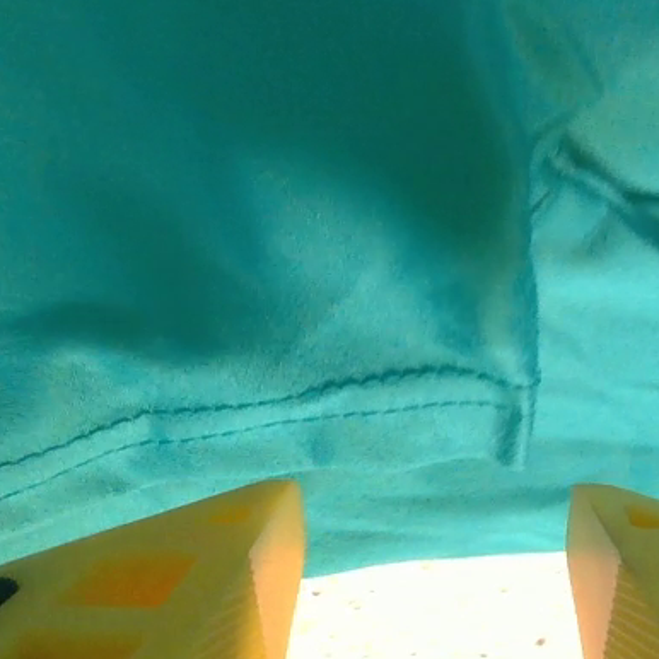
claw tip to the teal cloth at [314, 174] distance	2.3 inches
